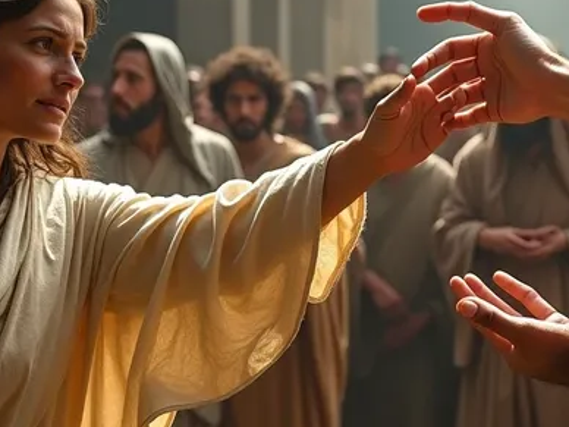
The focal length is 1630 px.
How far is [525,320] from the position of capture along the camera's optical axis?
3.14 meters

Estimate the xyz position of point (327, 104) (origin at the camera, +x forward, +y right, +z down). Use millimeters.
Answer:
(15427, 409, -1025)

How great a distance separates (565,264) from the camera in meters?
7.18

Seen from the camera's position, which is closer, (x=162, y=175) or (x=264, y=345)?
(x=264, y=345)

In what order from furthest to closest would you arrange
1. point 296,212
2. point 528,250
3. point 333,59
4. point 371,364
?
1. point 333,59
2. point 371,364
3. point 528,250
4. point 296,212

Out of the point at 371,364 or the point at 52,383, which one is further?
the point at 371,364

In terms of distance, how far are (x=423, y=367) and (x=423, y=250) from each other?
635mm

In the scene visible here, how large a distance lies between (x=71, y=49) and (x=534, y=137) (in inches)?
167

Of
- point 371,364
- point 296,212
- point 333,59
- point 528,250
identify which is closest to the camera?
point 296,212

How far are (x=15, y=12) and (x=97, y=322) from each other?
0.67m

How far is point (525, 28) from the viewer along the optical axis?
11.9 feet

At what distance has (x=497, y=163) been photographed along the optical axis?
7426 mm

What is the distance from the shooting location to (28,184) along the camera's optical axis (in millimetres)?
3509

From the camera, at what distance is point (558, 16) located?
69.0ft

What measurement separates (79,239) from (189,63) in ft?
41.2

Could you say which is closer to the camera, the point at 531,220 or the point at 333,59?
the point at 531,220

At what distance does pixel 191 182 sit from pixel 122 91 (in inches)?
27.1

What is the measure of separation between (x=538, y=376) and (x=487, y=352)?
4.20 m

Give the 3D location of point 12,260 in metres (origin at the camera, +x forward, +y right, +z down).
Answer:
(3.31, -0.55, 0.10)

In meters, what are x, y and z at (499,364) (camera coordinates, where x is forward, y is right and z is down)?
(7.20, 0.95, 0.67)

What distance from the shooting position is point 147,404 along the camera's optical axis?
3.39 metres

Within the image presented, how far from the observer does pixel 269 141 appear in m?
8.28

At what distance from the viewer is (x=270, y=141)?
828cm
